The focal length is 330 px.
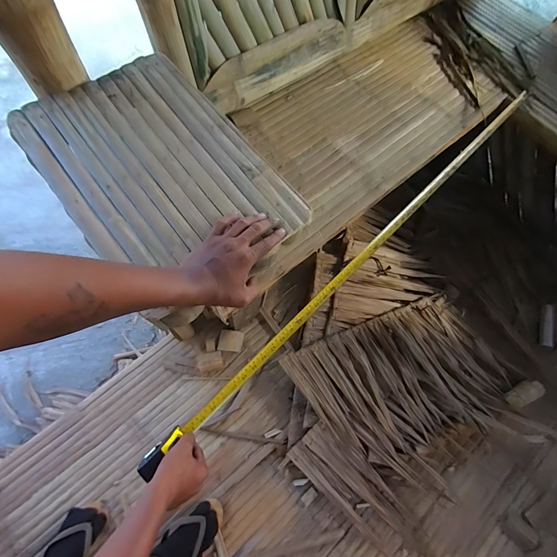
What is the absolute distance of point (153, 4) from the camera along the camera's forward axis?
64.6cm

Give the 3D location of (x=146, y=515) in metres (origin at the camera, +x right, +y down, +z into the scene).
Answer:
(-0.164, 0.296, 0.413)

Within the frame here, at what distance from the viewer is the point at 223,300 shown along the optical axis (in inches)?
17.14

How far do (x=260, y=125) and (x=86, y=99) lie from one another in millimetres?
471

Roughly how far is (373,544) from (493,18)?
1848mm

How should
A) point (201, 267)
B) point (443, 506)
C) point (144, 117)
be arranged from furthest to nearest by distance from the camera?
point (443, 506) → point (144, 117) → point (201, 267)

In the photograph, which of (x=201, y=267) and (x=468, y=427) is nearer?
(x=201, y=267)

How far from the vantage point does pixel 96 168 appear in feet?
1.703

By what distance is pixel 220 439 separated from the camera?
1046 millimetres

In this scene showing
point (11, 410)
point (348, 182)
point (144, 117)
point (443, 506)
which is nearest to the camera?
point (144, 117)

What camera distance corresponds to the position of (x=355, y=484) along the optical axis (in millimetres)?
1002

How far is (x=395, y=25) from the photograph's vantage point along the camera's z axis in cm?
111.4

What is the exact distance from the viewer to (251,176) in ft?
1.754

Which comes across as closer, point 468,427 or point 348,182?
point 348,182

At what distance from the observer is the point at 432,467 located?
3.433 feet

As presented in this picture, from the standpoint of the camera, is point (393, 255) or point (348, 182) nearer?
point (348, 182)

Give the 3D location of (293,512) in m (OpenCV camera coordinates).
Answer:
(0.043, 0.700, 0.987)

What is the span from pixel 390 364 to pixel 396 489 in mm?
375

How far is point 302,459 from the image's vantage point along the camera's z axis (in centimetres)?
100.7

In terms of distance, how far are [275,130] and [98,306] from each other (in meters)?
0.792

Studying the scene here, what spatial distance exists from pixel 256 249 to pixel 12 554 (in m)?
1.144

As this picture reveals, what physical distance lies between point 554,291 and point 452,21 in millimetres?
1143

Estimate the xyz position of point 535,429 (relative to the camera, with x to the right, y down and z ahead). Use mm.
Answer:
(812, 478, 1044)
